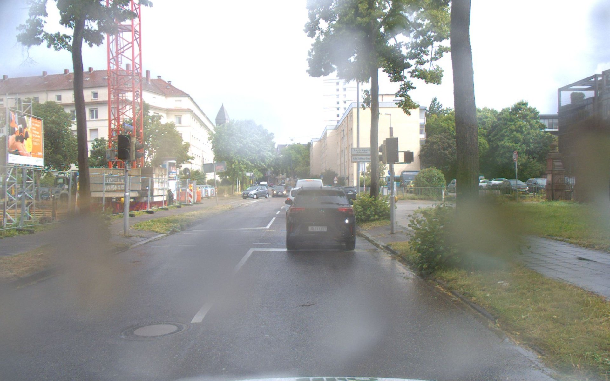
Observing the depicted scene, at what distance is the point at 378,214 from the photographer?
2028cm

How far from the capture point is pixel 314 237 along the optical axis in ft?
40.5

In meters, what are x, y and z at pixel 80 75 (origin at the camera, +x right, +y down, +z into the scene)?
(-5.87, -2.73, 13.10)

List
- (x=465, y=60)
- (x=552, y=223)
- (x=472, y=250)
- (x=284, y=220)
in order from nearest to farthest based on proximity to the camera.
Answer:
(x=472, y=250)
(x=465, y=60)
(x=284, y=220)
(x=552, y=223)

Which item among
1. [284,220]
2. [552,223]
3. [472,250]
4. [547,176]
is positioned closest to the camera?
[472,250]

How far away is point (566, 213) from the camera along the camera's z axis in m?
18.8

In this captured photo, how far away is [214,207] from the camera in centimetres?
3597

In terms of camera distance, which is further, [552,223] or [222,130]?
[222,130]

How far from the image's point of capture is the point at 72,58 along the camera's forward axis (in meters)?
13.0

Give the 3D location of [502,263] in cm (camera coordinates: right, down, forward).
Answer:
(326, 123, 869)

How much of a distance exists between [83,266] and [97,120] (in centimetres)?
7445

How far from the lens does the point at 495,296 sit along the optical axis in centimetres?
676

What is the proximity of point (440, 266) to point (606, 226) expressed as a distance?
7.66 meters

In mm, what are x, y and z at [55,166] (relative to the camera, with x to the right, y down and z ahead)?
(-25640, -1981, 51648)

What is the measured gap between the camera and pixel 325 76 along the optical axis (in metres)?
23.3

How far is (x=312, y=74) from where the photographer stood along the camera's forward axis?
2308 centimetres

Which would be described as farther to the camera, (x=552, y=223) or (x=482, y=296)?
(x=552, y=223)

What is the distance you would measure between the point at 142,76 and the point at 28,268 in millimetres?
33935

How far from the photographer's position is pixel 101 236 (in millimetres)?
13086

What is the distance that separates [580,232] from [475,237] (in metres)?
5.79

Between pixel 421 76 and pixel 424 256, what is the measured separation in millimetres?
13256

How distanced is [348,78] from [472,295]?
1424 cm

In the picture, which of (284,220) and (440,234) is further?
(284,220)
